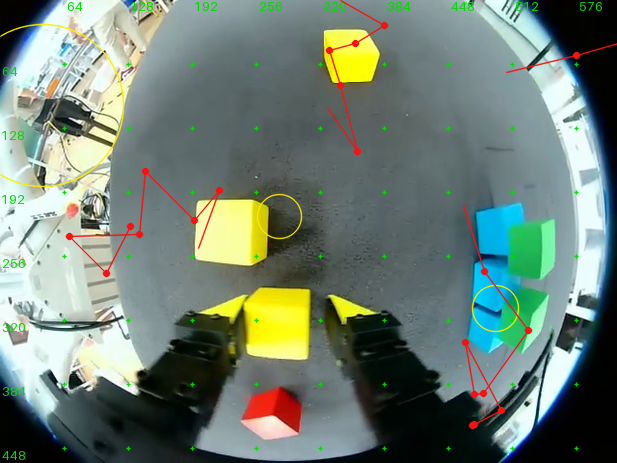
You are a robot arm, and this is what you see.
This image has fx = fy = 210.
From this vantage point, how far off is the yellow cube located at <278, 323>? 81 millimeters
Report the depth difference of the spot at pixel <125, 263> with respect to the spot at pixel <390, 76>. 22 millimeters
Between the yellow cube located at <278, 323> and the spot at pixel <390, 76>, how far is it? 175 millimeters
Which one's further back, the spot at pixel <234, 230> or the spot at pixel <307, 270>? The spot at pixel <307, 270>
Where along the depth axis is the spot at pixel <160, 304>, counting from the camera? 125 millimeters
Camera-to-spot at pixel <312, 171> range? 114 millimeters
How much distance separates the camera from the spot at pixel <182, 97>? 130 millimeters
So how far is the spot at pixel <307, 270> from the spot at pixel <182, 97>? 171 millimeters
